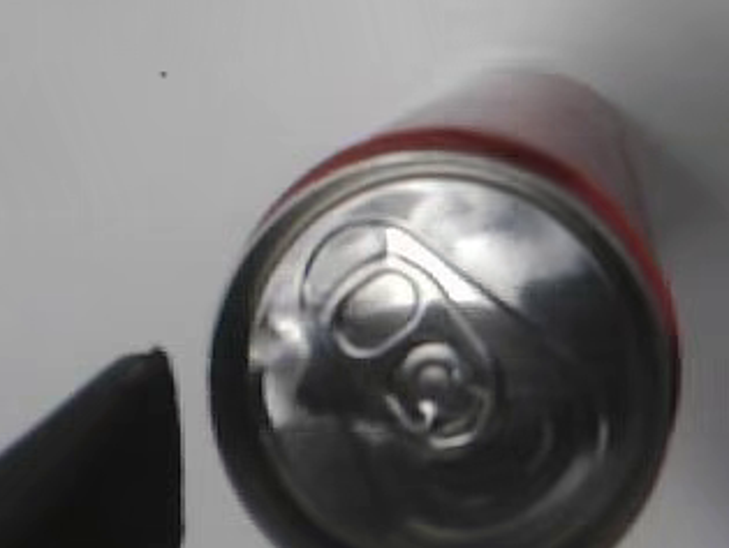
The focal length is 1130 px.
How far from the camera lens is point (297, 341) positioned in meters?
0.13

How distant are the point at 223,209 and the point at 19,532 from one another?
0.19 metres

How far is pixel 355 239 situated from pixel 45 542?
0.05 meters

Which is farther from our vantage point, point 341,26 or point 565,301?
point 341,26

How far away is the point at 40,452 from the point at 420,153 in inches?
1.95

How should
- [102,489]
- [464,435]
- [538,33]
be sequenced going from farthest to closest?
[538,33] > [464,435] > [102,489]

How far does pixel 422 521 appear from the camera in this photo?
0.418 ft

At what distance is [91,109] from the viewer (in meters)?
0.27

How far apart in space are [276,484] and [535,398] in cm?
3.1

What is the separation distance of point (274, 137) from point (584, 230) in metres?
0.15

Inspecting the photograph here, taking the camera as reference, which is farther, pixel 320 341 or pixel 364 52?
pixel 364 52

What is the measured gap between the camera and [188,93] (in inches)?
10.59

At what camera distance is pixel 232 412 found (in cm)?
13.2

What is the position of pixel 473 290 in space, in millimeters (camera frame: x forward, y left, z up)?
(122, -12, -2)

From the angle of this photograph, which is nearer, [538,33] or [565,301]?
[565,301]

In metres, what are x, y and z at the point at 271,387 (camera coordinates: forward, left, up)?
(0.129, 0.010, -0.012)

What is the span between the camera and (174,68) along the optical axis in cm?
26.8

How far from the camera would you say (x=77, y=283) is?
0.932ft

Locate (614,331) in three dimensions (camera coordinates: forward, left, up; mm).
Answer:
(122, -27, -6)

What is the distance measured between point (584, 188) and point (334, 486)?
4.3cm

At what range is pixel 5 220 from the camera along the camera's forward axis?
0.933ft

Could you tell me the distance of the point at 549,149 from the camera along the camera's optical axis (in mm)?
133

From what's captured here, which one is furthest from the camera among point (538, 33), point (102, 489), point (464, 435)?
point (538, 33)
